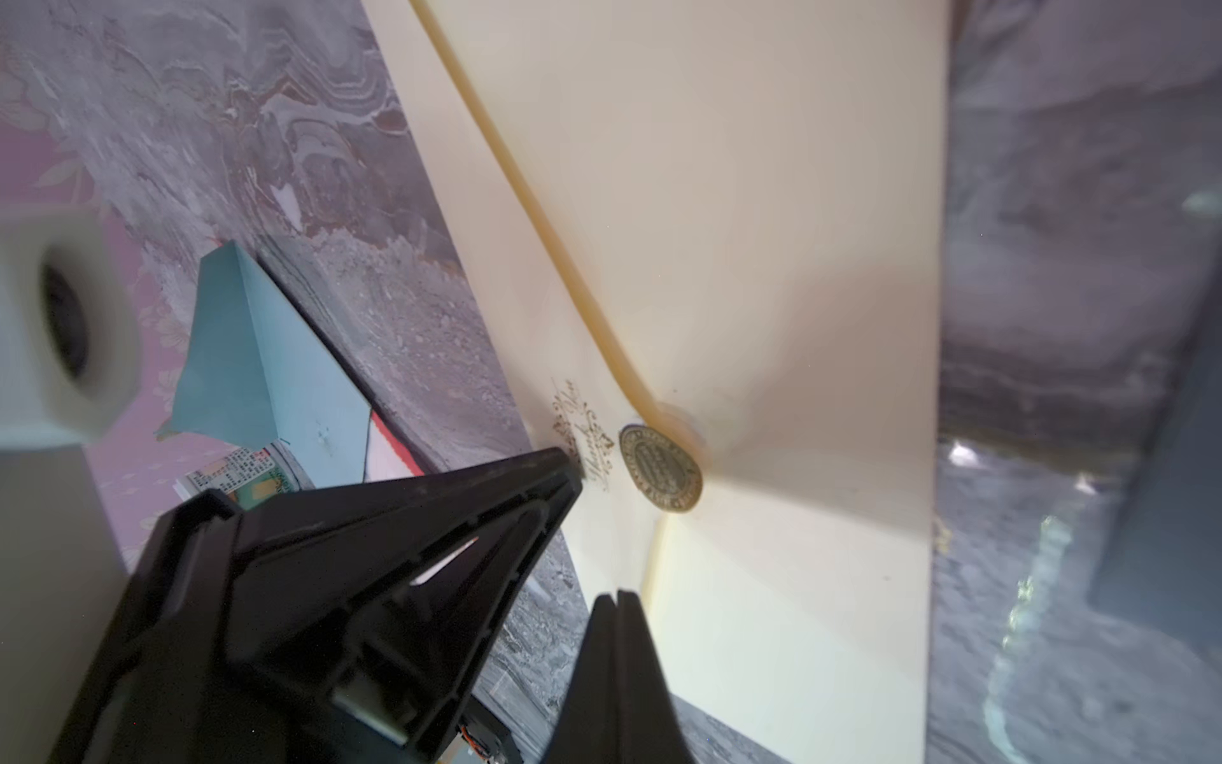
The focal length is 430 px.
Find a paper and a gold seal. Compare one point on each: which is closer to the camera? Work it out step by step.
Paper: at (265, 388), depth ≈ 31.7 cm
Gold seal: at (664, 470), depth ≈ 11.4 cm
Compare the depths: 11.4 < 31.7
Closer to the camera: gold seal
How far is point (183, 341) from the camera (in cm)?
48.0
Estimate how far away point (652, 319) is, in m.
0.096
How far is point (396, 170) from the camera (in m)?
0.125
